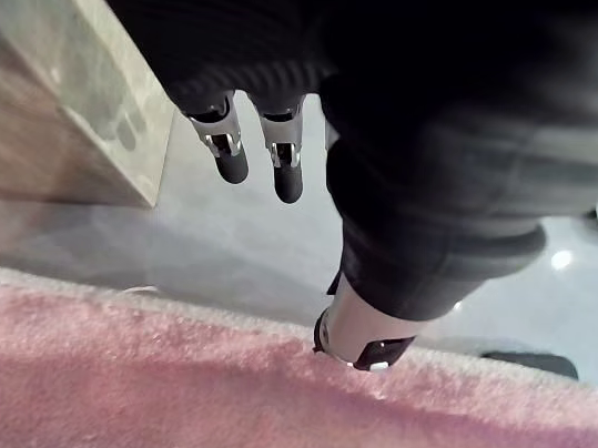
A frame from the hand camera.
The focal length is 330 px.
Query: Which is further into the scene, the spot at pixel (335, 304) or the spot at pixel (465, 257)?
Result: the spot at pixel (335, 304)
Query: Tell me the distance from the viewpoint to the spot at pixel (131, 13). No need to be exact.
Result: roughly 0.07 metres
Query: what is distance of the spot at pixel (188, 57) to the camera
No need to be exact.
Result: roughly 0.07 metres
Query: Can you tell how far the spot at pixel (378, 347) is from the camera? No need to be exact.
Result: roughly 0.09 metres
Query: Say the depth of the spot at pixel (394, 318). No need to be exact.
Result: roughly 0.08 metres
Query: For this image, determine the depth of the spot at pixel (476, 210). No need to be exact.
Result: roughly 0.05 metres
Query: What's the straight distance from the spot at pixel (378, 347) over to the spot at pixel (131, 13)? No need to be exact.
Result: roughly 0.09 metres
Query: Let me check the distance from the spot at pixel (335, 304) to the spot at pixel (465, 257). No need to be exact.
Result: roughly 0.04 metres
